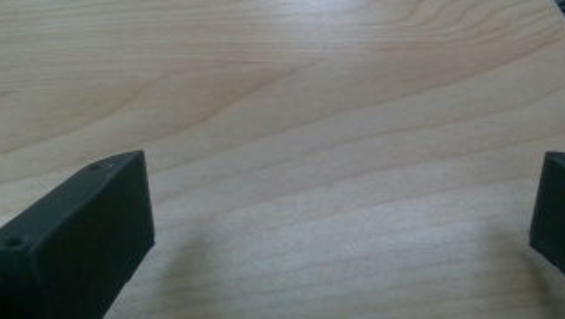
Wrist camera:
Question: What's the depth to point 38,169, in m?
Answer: 0.12 m

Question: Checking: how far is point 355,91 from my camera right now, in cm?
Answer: 13 cm

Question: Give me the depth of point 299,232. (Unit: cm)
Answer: 11 cm

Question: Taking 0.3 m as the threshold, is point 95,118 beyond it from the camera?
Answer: nope

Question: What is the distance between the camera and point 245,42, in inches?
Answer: 6 in

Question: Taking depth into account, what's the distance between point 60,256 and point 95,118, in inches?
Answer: 3 in

